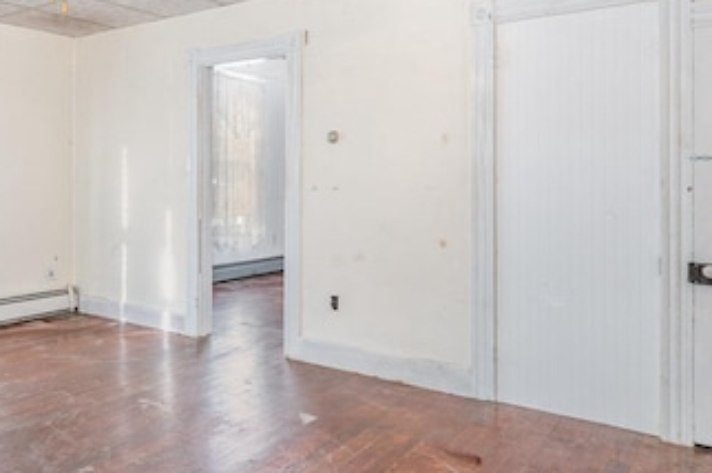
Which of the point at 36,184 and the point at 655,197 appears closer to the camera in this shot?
the point at 655,197

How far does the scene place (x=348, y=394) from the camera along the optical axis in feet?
13.6

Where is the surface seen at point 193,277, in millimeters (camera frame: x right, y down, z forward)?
(-1395, 347, 5310)

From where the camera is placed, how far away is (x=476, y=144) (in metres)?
4.06

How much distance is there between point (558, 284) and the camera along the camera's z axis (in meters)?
4.00

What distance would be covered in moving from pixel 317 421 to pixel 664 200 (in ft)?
7.09

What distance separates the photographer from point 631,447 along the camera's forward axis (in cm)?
368

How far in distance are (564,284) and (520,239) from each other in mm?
326

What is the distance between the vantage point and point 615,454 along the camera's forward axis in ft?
11.8

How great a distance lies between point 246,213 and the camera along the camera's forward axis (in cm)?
844

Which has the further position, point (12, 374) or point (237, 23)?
point (237, 23)

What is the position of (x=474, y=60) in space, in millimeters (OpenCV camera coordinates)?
(695, -1092, 4025)

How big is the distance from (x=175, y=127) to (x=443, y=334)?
2763 millimetres

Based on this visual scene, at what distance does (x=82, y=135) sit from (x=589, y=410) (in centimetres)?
468

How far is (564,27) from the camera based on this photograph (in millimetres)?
3829

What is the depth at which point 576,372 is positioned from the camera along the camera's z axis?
4.01 m

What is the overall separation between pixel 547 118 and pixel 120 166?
12.0 ft

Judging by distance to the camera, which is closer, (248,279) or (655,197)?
(655,197)

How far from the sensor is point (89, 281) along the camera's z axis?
5.89m

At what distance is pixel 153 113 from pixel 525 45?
123 inches

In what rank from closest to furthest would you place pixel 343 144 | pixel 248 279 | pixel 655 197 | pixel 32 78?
1. pixel 655 197
2. pixel 343 144
3. pixel 32 78
4. pixel 248 279

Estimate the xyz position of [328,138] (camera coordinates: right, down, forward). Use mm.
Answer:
(-215, -713, 4551)

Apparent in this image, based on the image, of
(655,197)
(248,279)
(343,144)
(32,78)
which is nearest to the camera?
(655,197)
